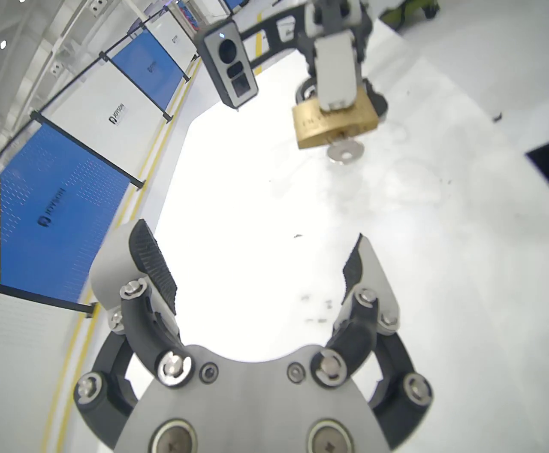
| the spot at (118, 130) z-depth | 8 feet |
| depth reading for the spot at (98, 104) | 7 feet |
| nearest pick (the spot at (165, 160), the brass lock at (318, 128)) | the brass lock at (318, 128) |
